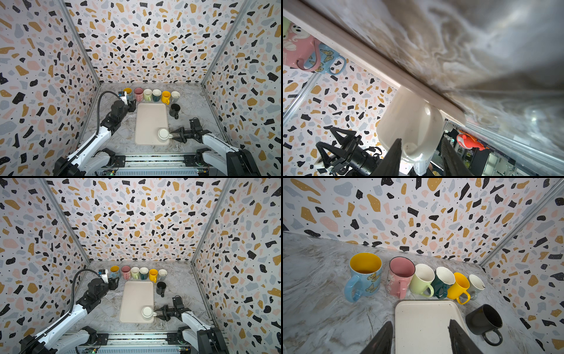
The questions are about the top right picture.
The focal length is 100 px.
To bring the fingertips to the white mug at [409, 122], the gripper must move 1.2 cm left, 0.3 cm up and 2.3 cm forward.
